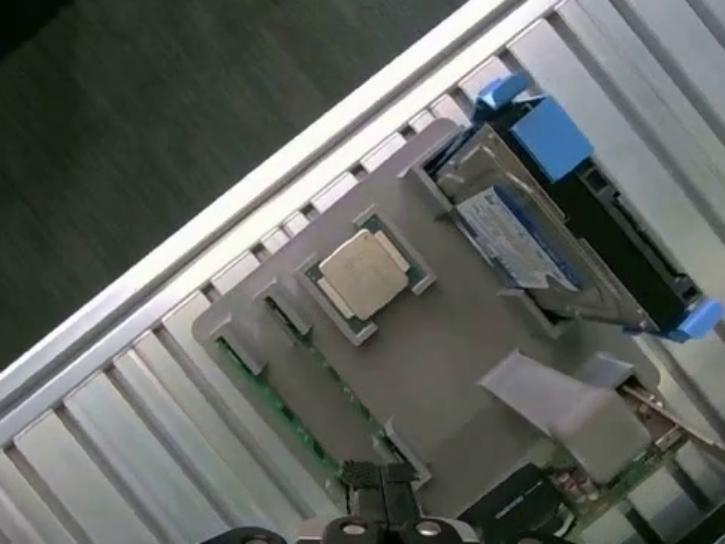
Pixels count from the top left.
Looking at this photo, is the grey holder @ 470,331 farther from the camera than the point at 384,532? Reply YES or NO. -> YES
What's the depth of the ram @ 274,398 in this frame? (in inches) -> approximately 13.8 in
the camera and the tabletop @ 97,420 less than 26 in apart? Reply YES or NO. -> YES
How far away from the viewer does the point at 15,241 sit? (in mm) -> approximately 1173 mm
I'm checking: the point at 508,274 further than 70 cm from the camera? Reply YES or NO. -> NO
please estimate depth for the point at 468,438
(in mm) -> approximately 365 mm
